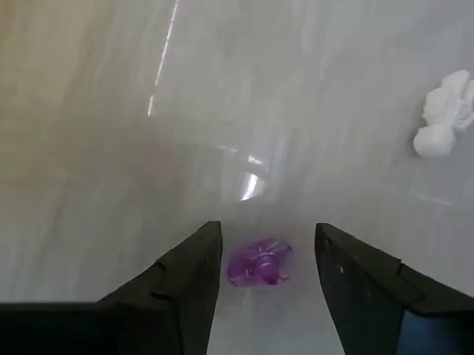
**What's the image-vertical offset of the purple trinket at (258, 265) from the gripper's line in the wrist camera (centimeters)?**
1.0 centimeters down

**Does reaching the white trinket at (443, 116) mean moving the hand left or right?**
right

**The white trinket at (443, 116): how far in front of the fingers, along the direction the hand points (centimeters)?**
2.3 centimeters

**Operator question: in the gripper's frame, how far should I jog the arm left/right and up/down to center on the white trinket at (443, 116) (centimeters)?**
6.6 centimeters to the right, 3.7 centimeters up

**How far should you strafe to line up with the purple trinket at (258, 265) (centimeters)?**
0.4 centimeters to the left

